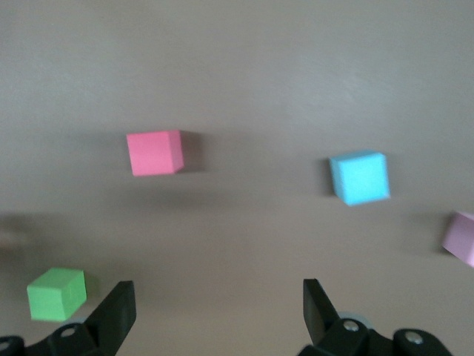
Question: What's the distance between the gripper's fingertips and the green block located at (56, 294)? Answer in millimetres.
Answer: 427mm

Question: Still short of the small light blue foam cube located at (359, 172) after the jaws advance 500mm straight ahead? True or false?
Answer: false

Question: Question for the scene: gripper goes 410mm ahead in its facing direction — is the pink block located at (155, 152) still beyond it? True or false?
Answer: false

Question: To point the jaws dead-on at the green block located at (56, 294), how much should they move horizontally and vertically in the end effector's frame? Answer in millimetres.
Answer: 281mm to the left, 160mm down

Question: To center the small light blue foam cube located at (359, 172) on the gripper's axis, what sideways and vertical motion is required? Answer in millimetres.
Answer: 176mm to the right, 43mm up

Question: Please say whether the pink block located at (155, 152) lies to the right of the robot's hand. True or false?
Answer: false

